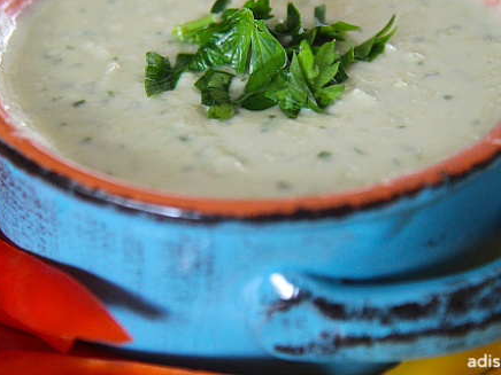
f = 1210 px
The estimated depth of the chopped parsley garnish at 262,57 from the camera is 25 centimetres.
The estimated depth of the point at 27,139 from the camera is 23 centimetres.
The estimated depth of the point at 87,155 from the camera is 24 centimetres.
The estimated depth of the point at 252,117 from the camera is 25 centimetres.
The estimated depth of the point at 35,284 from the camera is 23 centimetres.
